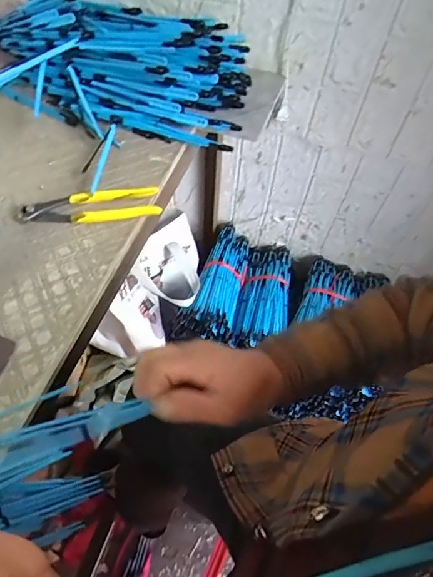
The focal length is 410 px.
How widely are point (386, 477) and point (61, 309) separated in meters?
0.338

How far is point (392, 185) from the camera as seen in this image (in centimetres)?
77.7

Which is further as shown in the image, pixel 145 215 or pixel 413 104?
pixel 413 104

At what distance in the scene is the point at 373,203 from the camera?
0.830 metres

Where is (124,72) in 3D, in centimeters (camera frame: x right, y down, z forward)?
(-13.1, -31.0, 58.1)

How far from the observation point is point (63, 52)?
59.9cm

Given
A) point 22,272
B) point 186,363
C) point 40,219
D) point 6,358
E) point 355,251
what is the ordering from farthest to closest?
point 355,251
point 40,219
point 22,272
point 6,358
point 186,363

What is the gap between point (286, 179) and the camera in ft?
2.862

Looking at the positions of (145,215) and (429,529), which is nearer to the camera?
(429,529)

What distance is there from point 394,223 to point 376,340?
22.94 inches

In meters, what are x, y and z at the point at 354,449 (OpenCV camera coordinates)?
(0.090, 0.105, 0.264)

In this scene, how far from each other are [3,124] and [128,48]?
0.213 metres

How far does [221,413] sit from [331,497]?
8.9cm

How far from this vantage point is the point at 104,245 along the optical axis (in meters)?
0.474

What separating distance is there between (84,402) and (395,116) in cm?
88.0

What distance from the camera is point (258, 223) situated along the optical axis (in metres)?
0.992

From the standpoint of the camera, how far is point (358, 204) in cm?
84.3

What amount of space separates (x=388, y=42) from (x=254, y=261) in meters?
0.517

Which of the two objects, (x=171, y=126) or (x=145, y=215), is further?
(x=171, y=126)

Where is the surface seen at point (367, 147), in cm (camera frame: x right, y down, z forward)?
(27.6, -25.8, 74.1)

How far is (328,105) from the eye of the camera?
712mm

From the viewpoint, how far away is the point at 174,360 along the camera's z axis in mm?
297

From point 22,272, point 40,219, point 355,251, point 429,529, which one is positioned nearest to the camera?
point 429,529
